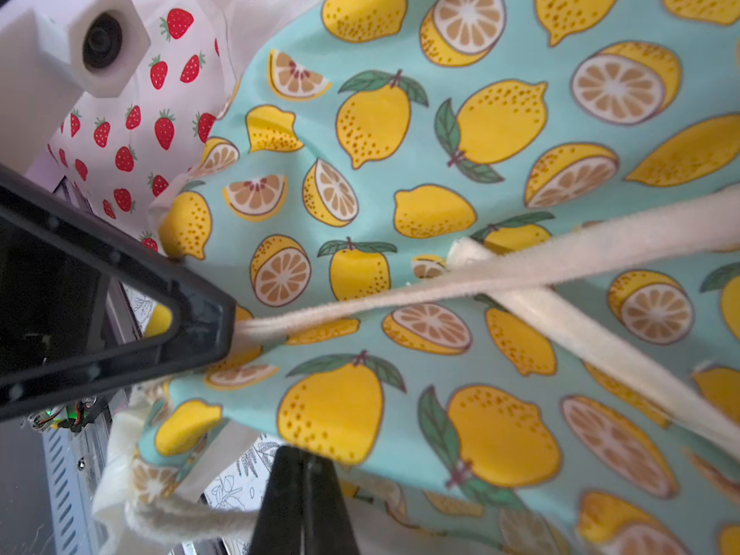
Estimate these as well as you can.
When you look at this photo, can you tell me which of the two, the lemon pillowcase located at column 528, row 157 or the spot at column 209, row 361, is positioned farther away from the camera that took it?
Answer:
It's the lemon pillowcase located at column 528, row 157.
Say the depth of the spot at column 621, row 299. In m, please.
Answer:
About 0.127 meters from the camera.
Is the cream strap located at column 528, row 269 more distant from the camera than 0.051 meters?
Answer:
yes
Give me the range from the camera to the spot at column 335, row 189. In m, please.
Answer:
About 0.131 meters from the camera.
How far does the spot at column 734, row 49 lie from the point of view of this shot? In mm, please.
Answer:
Somewhere near 115 millimeters.
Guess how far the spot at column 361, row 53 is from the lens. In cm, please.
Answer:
It's 12.4 centimeters away.
